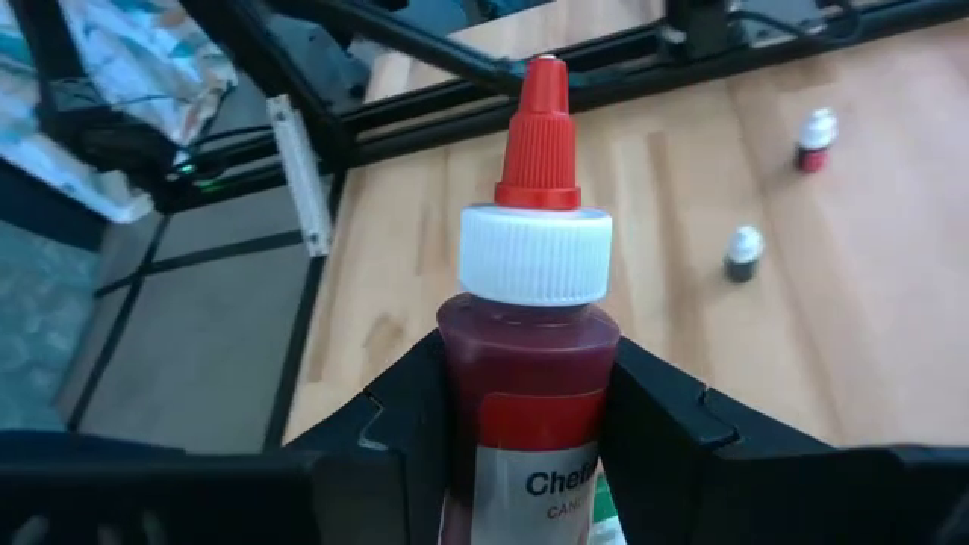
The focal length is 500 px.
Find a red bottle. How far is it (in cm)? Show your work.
Position in the image: (526, 330)
Edge pixels: (448, 300), (595, 300)
Span in the image = 595 − 448 = 147 px
Actual span ≈ 2.7 cm
Distance = focal length × actual span ÷ span in the image = 500 × 2.7 ÷ 147 = 9.2 cm
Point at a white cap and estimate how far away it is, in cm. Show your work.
Position in the image: (533, 262)
Edge pixels: (461, 253), (609, 260)
Span in the image = √((609 − 461)² + (260 − 253)²) = 148 px
Actual span ≈ 2.6 cm
Distance = focal length × actual span ÷ span in the image = 500 × 2.6 ÷ 148 = 8.8 cm
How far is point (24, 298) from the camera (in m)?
1.808
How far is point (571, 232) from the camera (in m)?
0.081
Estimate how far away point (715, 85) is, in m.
0.415
